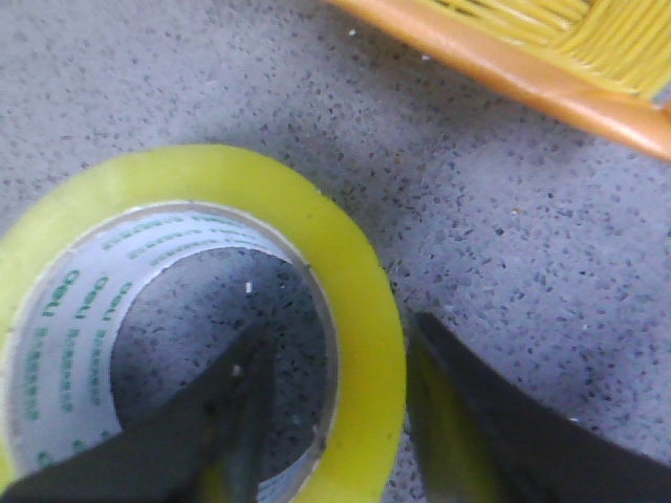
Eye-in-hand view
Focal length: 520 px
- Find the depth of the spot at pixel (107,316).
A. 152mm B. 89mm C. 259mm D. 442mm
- A
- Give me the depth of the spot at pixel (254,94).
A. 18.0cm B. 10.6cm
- A
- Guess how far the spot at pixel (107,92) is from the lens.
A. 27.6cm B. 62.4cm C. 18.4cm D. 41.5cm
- C
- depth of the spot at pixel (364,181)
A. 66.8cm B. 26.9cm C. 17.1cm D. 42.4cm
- C
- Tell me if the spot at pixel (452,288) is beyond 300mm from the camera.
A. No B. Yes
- A
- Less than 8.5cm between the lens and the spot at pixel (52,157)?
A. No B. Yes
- A
